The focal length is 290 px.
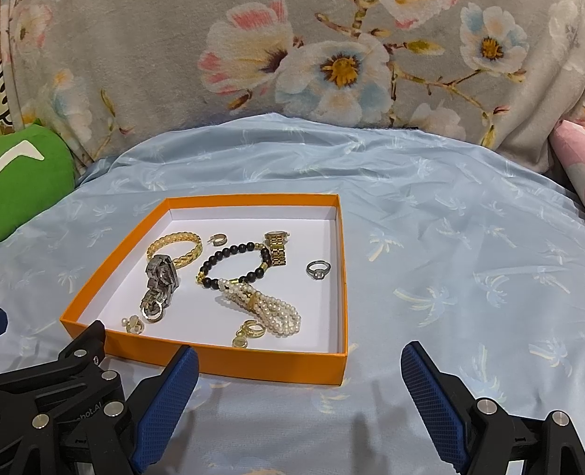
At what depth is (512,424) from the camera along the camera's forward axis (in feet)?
0.16

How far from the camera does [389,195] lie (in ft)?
1.20

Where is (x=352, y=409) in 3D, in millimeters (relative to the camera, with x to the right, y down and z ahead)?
(33, 93, 136)

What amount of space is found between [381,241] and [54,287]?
1.183 ft

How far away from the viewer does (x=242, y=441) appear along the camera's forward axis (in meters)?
0.12

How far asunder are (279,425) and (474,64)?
631 millimetres

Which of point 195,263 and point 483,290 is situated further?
point 195,263

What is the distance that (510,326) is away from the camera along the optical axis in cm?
17.5

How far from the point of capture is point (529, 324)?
173 mm

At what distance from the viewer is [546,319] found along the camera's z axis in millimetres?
174

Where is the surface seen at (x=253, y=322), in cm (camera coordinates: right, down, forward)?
(-2.7, 5.9, 19.6)

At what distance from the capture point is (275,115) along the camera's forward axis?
1.654ft

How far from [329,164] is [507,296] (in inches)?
12.13

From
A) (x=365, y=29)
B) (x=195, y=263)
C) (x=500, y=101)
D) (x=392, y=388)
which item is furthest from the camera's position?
(x=500, y=101)

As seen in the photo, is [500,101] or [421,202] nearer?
[421,202]

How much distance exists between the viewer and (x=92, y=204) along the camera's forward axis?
1.360 ft

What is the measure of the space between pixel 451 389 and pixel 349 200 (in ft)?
1.02
